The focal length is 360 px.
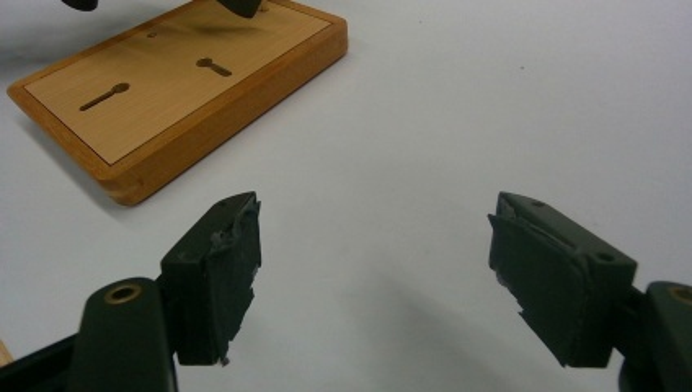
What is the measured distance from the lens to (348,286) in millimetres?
140

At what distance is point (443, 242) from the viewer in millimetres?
151

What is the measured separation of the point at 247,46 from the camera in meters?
0.215

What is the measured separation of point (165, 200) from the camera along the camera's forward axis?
173 millimetres

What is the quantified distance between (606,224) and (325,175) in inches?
5.01

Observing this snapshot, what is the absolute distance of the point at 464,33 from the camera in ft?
0.831

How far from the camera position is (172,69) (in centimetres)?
20.4

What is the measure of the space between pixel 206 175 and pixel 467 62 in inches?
6.93

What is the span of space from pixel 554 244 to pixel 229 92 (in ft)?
0.554

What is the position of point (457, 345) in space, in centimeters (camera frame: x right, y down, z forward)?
(4.0, 5.3, 12.5)

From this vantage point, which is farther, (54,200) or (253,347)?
(54,200)

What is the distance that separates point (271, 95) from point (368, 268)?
0.117m

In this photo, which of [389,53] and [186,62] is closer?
[186,62]

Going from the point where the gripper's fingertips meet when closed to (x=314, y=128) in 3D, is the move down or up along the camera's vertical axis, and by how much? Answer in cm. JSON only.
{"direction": "up", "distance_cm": 4.4}

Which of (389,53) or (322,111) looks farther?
(389,53)

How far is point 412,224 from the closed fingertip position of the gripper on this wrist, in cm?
4.9

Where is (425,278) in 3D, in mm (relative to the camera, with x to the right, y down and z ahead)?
(32, 33, 141)

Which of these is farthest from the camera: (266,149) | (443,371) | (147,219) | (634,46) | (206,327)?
(634,46)

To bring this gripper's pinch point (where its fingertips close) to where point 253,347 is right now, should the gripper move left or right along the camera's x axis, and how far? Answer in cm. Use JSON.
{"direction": "left", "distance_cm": 4.2}

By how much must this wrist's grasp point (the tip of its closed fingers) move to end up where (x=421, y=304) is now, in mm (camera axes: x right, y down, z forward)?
(20, 35, 22)

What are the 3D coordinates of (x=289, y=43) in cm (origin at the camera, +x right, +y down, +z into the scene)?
(-3.4, -9.2, 21.5)

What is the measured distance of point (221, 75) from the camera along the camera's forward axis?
0.647 feet

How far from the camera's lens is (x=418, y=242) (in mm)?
151

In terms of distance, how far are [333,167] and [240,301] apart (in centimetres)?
10.9

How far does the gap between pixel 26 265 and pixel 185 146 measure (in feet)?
0.275

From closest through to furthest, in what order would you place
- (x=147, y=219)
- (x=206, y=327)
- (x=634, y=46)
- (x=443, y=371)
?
(x=206, y=327), (x=443, y=371), (x=147, y=219), (x=634, y=46)

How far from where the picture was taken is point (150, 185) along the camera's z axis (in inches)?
6.66
